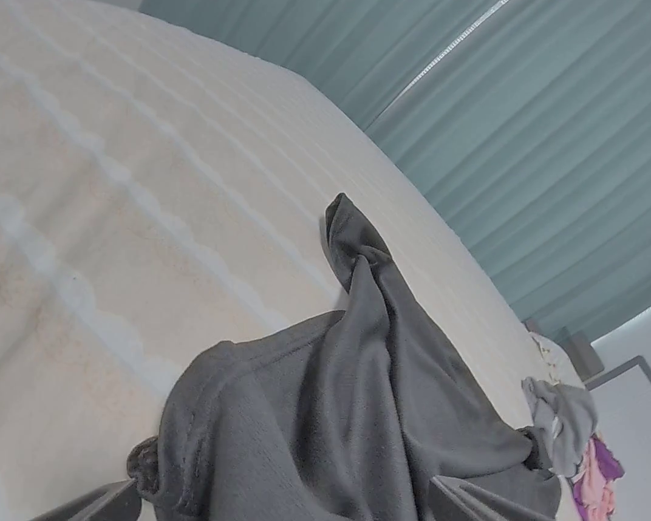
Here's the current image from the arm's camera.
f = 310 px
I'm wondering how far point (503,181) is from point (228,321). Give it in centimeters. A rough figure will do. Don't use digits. one hundred sixty-five centimetres
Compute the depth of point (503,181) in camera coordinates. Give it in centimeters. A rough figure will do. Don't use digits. one hundred forty-six centimetres
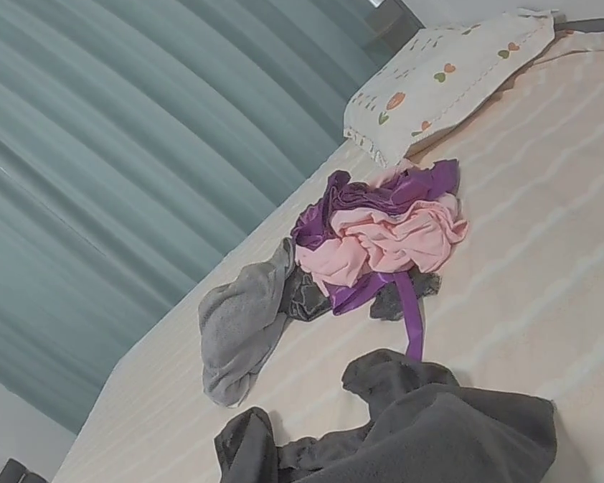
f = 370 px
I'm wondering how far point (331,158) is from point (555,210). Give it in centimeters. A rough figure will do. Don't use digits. one hundred centimetres
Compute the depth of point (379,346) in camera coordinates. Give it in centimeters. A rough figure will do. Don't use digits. forty-one centimetres
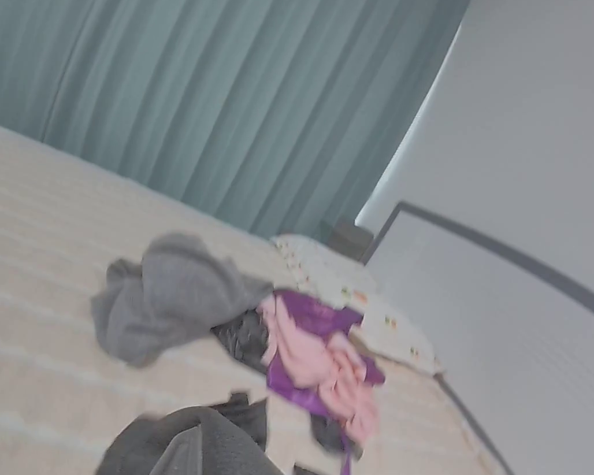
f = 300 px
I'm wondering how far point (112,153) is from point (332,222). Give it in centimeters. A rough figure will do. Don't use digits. one hundred twenty-five centimetres
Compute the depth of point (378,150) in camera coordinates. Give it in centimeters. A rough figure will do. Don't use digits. one hundred sixty-nine centimetres
